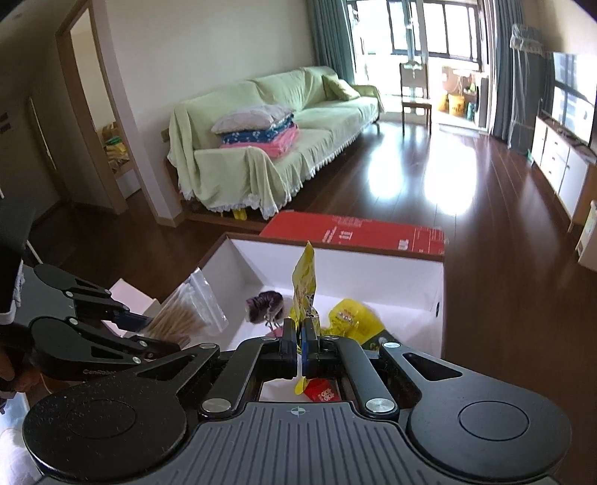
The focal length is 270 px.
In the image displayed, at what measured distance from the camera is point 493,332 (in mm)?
1005

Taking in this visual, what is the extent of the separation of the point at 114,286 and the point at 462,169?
2.799 metres

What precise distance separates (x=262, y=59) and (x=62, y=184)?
3295mm

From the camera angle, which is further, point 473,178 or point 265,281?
point 473,178

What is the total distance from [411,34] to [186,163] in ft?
11.048

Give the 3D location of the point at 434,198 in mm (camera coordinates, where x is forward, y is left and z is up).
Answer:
(1859, -1013, 440)

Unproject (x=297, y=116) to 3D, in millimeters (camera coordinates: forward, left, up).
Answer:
(2385, 7, 1324)

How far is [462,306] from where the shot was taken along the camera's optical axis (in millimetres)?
1149

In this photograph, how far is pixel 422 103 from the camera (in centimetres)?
269.8

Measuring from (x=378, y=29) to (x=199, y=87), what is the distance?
11.267ft

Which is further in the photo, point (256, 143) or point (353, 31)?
point (353, 31)

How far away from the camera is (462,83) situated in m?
3.525

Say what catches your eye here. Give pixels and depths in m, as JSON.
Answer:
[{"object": "green-covered sofa", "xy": [283, 123], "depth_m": 1.746}, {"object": "packet", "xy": [305, 287], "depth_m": 0.135}]

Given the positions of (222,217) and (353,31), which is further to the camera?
(353,31)

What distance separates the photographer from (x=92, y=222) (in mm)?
2540

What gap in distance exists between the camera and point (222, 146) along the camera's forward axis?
67.29 inches

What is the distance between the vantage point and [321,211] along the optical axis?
1901 mm

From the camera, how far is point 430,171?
2.203 meters
